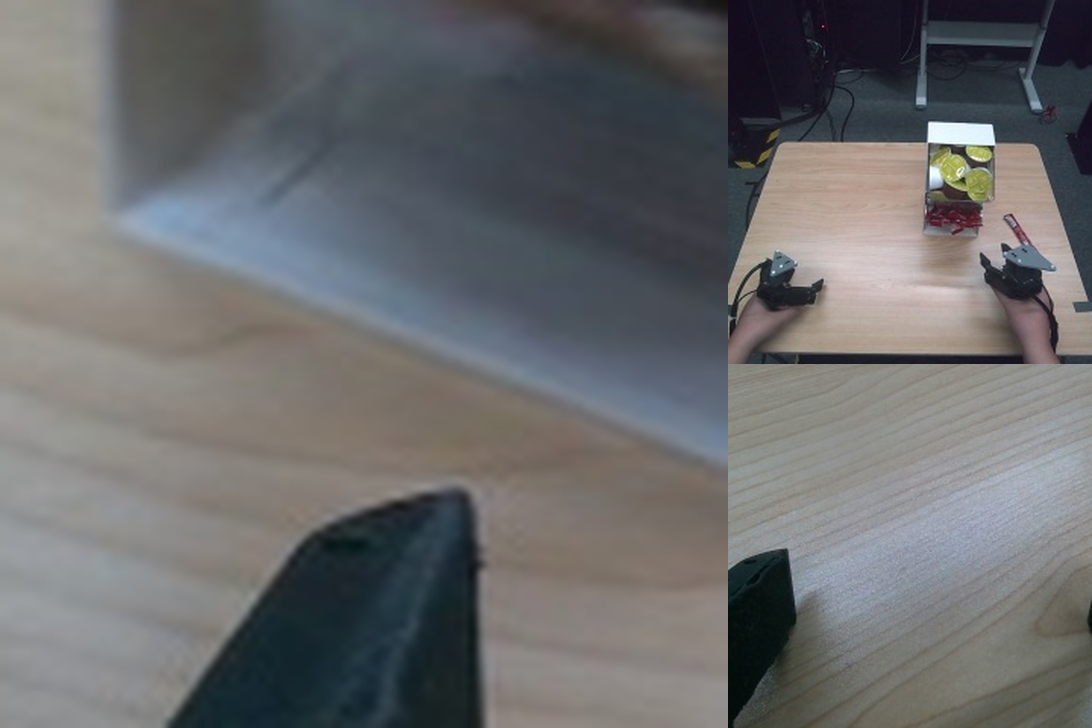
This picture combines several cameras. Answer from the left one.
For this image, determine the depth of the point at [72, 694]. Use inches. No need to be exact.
Roughly 8 in.

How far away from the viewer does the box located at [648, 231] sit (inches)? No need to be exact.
Its depth is about 10 in.

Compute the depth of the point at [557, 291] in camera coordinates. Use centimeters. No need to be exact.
24 cm from the camera.

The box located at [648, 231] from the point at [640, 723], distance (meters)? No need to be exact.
roughly 0.09 m

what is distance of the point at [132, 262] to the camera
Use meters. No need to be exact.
The depth is 0.26 m.

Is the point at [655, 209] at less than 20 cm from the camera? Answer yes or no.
No

